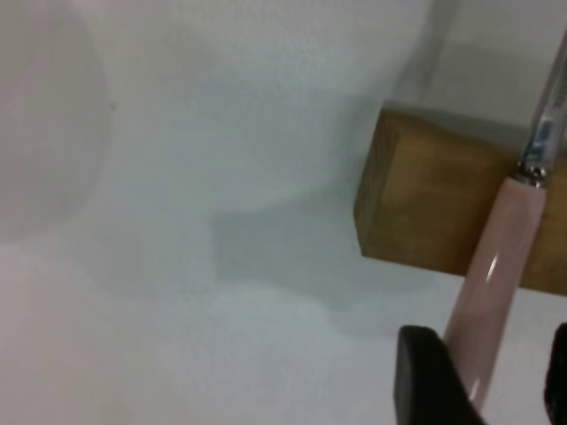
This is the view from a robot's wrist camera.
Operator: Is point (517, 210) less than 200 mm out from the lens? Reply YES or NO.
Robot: YES.
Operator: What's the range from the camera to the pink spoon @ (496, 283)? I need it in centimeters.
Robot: 12.3 cm.
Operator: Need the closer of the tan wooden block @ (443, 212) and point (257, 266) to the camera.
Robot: The tan wooden block @ (443, 212).
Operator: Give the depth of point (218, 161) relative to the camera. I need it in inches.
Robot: 6.3 in.
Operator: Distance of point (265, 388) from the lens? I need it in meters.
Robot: 0.189 m.
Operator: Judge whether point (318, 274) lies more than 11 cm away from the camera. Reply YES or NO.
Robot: YES.
